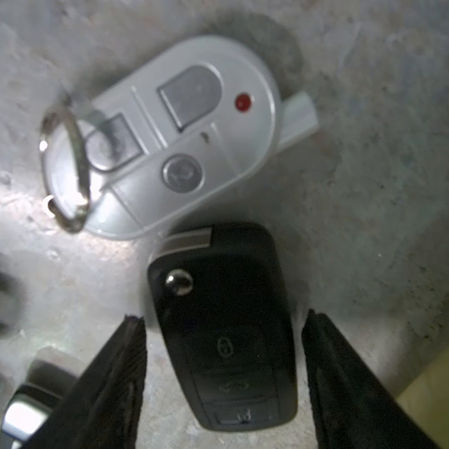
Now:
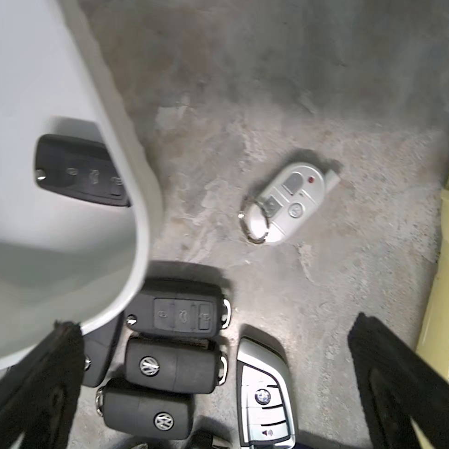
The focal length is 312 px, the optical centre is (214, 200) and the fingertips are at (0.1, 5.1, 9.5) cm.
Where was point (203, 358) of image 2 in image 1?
out of view
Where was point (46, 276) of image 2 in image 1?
out of view
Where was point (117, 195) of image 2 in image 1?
out of view
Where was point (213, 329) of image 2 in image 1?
out of view
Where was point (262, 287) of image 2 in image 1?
[82, 306]
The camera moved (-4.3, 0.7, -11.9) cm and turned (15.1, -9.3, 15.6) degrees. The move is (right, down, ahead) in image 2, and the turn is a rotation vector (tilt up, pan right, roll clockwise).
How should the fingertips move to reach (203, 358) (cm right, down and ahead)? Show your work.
In image 1: out of view, so can't triangulate
Estimated depth: about 19.7 cm
Right of the camera: about -0.7 cm
Down from the camera: about 9.3 cm
Offset = (right, down, depth) - fingertips = (-0.7, 9.3, 19.7) - (0.1, 5.1, 9.5) = (-0.8, 4.2, 10.2) cm
Between the fingers? no
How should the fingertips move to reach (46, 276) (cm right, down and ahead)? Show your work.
In image 1: out of view, so can't triangulate
Estimated depth: about 21.1 cm
Right of the camera: about -11.4 cm
Down from the camera: about 4.8 cm
Offset = (right, down, depth) - fingertips = (-11.4, 4.8, 21.1) - (0.1, 5.1, 9.5) = (-11.5, -0.3, 11.6) cm
Between the fingers? no
